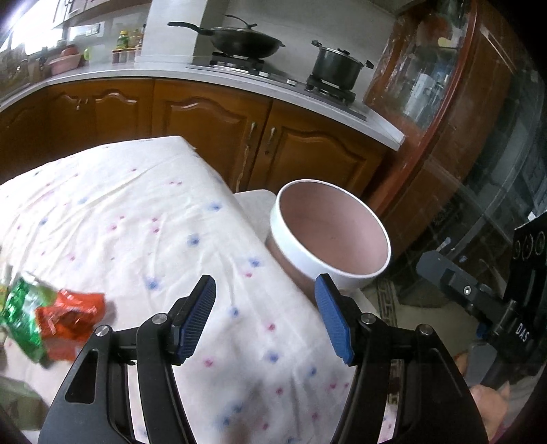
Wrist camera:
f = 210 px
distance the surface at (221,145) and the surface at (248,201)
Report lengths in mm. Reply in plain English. The Euclidean distance from the surface at (221,145) to the surface at (248,201) measures 265 millimeters.
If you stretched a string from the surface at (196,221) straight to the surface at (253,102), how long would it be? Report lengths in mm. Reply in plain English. From the surface at (196,221) to the surface at (253,102) it is 547 millimeters.
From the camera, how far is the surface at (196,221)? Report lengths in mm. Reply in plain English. The depth of the surface at (196,221) is 260 millimeters.
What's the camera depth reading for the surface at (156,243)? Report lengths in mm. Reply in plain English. The surface at (156,243) lies at roughly 222 millimeters from the camera.
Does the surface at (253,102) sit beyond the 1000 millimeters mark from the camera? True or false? False
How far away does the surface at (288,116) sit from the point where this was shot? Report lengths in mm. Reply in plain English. Relative to the camera, the surface at (288,116) sits at a depth of 646 millimeters.
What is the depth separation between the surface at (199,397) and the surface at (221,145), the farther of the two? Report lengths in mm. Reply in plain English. The front-to-back separation from the surface at (199,397) back to the surface at (221,145) is 623 millimeters.
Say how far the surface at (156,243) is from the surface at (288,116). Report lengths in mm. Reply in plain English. The surface at (288,116) lies at a distance from the surface at (156,243) of about 611 millimeters.
